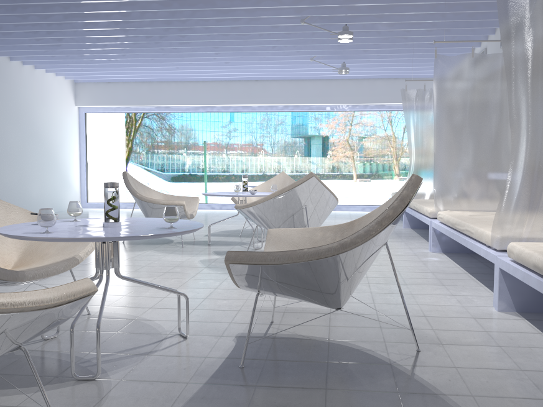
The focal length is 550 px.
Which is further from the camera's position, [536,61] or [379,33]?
[379,33]

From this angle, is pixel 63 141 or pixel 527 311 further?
pixel 63 141

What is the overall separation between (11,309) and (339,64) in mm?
8425

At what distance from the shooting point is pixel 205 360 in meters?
2.23

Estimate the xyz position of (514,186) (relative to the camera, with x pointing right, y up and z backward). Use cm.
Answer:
(135, 10, -304)

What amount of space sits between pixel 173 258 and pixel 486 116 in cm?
315

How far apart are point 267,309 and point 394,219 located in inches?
46.8

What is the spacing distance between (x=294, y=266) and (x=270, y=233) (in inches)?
33.0

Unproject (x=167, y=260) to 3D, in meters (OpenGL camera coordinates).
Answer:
(-0.89, -0.49, -4.73)

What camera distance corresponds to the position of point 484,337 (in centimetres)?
253

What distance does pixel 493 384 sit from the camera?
1976 mm

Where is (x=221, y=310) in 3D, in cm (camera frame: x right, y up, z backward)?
(-27, -59, -303)

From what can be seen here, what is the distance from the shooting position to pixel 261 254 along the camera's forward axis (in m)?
2.01

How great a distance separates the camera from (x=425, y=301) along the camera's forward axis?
324 centimetres

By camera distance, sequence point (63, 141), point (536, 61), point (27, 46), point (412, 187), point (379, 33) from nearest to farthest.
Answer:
point (412, 187), point (536, 61), point (379, 33), point (27, 46), point (63, 141)

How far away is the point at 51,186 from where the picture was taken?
9.92 m

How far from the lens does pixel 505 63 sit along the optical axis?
3.02m

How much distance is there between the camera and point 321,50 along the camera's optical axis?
25.4 ft

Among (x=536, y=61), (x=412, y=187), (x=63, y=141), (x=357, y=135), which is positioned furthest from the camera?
(x=357, y=135)

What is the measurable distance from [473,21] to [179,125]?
740 centimetres

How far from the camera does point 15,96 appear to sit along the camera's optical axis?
8818mm

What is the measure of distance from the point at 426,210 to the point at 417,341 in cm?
335

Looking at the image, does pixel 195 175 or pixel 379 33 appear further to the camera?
pixel 195 175
